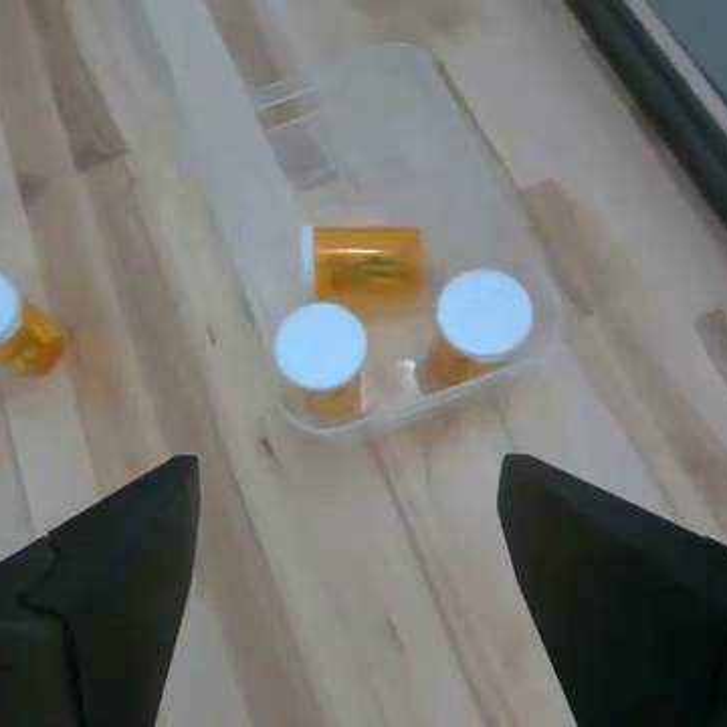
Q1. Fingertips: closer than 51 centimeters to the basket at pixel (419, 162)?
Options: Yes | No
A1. Yes

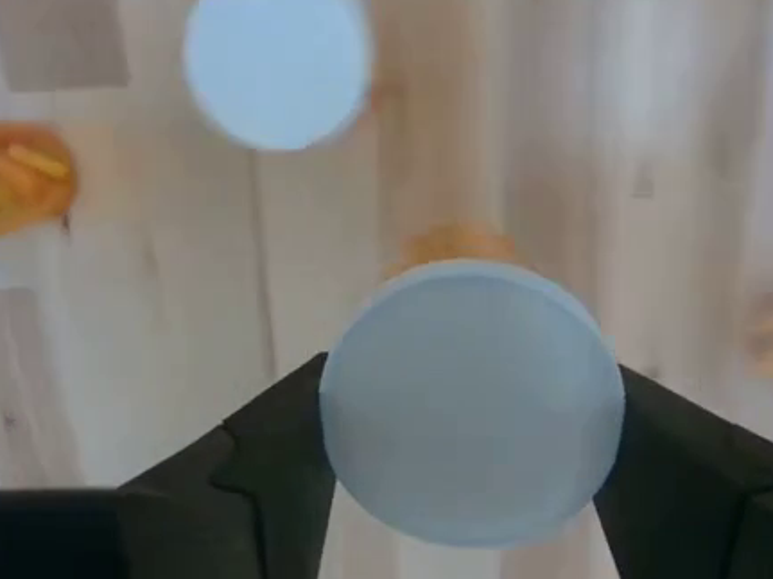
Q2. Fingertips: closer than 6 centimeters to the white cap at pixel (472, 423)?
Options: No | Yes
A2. Yes

